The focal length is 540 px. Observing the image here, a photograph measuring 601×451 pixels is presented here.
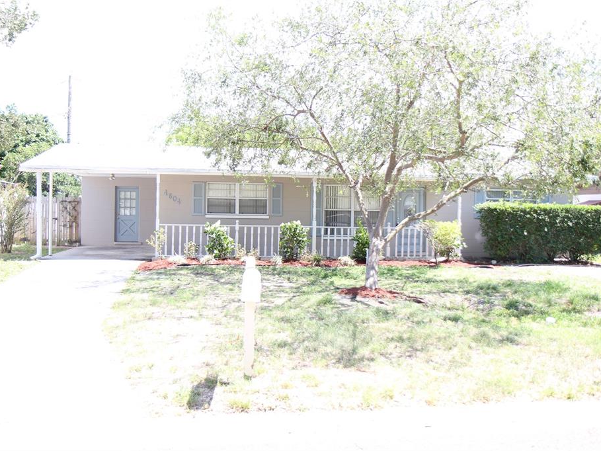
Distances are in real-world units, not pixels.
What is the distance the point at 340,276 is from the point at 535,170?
4896 millimetres

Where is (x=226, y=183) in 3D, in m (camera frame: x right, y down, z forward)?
(-2.17, -1.23, 15.88)

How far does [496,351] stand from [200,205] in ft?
36.0

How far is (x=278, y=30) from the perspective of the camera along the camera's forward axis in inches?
365

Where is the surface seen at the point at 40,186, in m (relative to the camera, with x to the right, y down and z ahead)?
(-7.15, -1.08, 14.82)

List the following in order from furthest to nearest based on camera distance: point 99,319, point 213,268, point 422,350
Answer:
point 213,268 > point 99,319 > point 422,350

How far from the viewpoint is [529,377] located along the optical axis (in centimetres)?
547

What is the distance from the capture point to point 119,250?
54.5 feet

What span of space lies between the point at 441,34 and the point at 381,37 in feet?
2.76

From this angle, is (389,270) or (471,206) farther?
(471,206)

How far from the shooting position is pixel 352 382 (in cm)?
524

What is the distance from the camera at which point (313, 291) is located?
10.2m

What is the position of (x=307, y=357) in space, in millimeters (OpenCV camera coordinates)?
(72, 1456, 6018)

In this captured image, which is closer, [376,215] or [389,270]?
[389,270]

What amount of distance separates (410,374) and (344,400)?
1.00 m

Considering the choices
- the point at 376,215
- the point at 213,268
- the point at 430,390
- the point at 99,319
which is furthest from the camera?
the point at 376,215

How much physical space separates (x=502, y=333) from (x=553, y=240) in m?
9.19

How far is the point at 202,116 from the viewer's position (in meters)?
10.3

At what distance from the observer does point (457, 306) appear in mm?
9109

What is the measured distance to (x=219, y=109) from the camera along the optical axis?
10.2m

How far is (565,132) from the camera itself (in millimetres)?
7548

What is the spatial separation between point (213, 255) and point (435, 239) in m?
5.96

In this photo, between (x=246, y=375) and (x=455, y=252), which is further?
(x=455, y=252)
